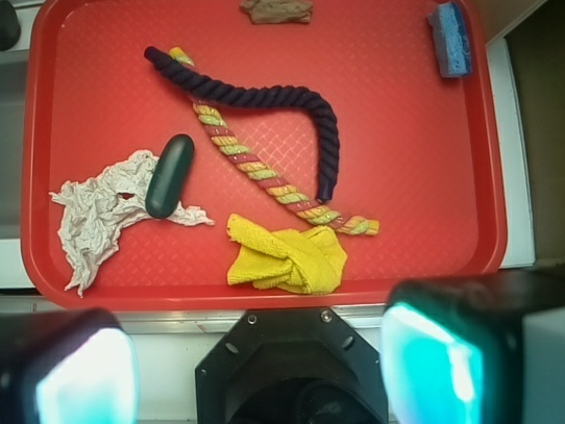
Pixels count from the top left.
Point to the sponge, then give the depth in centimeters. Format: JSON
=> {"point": [449, 39], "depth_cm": 29.6}
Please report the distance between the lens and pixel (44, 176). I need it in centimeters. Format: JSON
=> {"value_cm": 28.5}
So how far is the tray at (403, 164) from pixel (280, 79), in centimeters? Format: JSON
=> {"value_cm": 13.4}
